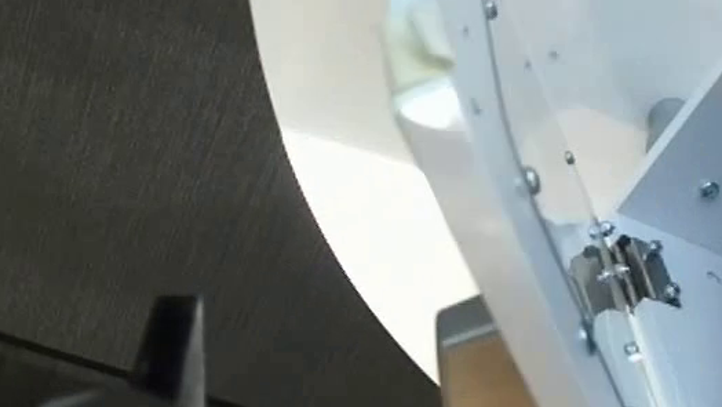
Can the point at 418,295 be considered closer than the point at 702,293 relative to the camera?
No

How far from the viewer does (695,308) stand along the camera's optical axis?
46.0cm

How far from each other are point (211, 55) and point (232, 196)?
9.45 inches

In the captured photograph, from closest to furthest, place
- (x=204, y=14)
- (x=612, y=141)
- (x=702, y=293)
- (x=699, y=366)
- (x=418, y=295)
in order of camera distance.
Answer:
(x=699, y=366) → (x=702, y=293) → (x=612, y=141) → (x=418, y=295) → (x=204, y=14)

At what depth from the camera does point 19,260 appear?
1.60 metres

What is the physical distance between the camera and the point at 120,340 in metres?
1.71

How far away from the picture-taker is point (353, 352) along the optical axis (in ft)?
5.63

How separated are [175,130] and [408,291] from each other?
35.12 inches

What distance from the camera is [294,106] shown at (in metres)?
0.55

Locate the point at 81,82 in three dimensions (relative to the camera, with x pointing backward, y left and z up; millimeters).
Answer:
(-1405, 396, 172)

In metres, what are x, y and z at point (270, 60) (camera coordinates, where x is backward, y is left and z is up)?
(-0.531, 0.048, 0.076)

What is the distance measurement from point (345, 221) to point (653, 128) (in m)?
0.18

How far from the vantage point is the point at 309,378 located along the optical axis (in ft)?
5.76

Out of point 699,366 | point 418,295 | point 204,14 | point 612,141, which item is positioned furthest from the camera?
point 204,14

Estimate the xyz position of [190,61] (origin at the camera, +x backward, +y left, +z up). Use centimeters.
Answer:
(-138.4, 23.7, 19.7)

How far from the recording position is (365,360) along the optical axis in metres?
1.73

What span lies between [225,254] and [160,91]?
12.07 inches

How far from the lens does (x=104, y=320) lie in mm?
1682

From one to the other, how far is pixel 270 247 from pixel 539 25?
1.09 metres

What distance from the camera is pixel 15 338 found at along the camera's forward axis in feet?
5.59

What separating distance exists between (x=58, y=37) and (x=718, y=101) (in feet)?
3.56

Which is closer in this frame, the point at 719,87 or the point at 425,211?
the point at 719,87
